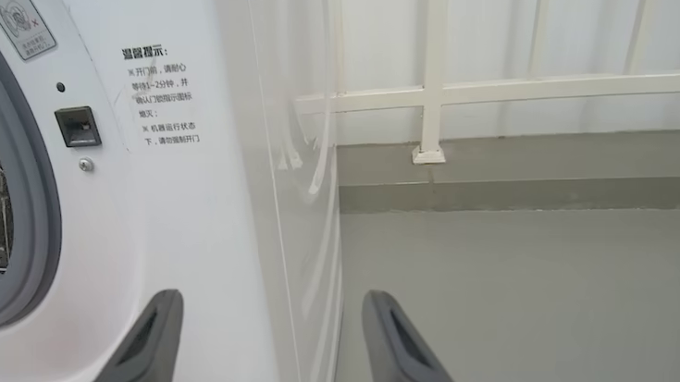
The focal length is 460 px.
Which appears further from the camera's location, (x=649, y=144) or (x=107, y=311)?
(x=649, y=144)

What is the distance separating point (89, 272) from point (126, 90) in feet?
0.492

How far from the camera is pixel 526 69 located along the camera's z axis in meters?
1.201

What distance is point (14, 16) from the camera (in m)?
0.227

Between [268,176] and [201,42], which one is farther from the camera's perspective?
[268,176]

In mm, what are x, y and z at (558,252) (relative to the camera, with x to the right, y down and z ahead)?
(426, 127, 974)

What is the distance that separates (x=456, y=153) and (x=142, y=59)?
1.127 m

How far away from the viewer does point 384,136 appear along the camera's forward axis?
129.9 centimetres

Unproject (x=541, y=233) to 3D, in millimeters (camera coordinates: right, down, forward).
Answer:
(420, 95, 1042)

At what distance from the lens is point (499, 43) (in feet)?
3.880

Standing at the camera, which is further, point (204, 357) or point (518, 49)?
point (518, 49)

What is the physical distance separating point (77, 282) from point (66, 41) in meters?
0.168

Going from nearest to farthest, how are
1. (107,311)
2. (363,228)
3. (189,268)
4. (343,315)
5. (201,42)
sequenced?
(201,42) < (189,268) < (107,311) < (343,315) < (363,228)

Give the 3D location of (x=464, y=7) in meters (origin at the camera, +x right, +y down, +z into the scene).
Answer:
(0.271, -0.405, 1.160)

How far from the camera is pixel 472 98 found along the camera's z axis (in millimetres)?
1178

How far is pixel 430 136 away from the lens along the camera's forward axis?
1.204 meters

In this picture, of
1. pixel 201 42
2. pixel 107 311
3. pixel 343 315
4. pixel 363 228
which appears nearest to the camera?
pixel 201 42

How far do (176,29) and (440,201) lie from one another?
0.990 meters

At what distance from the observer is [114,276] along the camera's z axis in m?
0.293

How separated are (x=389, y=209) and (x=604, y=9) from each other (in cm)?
61.5

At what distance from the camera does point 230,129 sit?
22.6 centimetres

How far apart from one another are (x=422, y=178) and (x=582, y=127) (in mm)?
463

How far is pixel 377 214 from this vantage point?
3.805 ft
